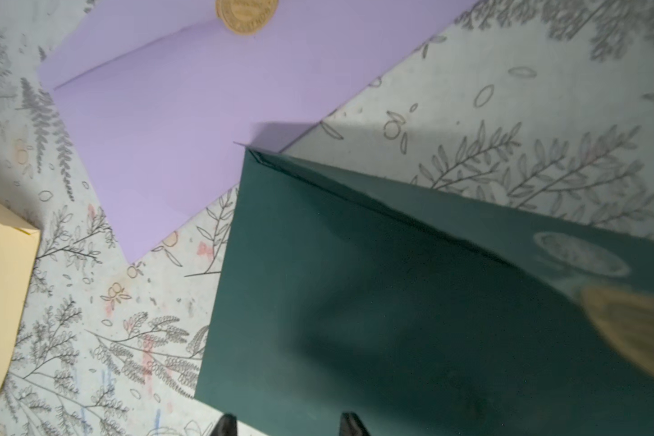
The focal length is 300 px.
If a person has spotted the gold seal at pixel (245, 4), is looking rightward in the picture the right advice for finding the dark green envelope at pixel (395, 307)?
yes

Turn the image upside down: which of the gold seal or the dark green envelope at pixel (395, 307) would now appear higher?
the dark green envelope

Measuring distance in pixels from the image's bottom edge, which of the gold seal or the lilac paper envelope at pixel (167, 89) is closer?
the lilac paper envelope

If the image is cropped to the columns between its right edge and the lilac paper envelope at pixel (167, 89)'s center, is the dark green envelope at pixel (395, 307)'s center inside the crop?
yes

